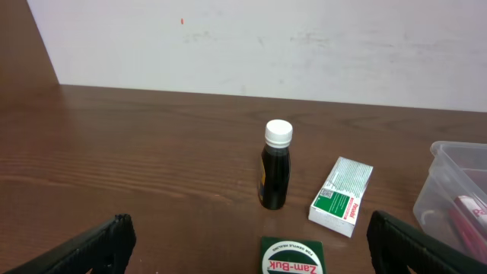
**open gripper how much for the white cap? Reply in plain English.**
It's about 2.8 cm across.

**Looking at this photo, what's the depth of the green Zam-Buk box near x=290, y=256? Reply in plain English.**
Depth: 23.6 cm.

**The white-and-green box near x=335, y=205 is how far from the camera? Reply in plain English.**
Somewhere near 28.7 cm.

